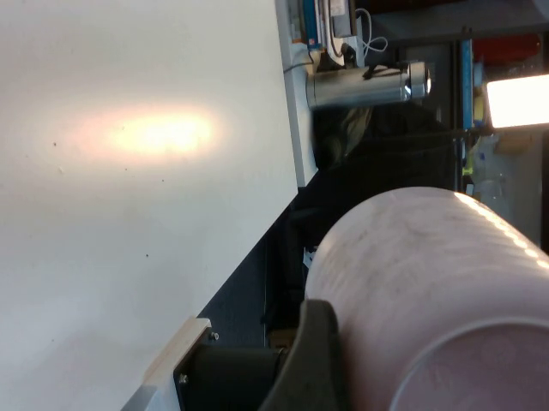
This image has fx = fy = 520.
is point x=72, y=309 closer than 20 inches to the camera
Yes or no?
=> Yes.
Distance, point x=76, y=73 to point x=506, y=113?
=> 42.9 inches.
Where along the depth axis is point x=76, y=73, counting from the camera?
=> 14.6 inches.
